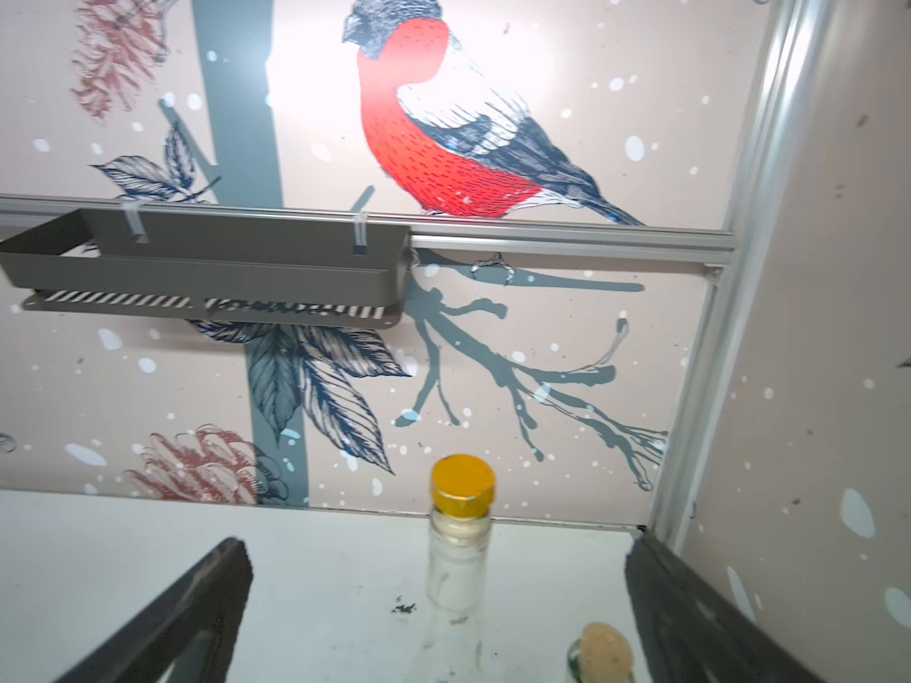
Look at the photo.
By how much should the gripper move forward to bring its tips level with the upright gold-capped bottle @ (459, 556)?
about 2.0 inches
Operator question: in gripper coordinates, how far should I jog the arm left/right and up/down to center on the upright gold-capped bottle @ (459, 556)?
right: 0.3 inches, down: 2.8 inches
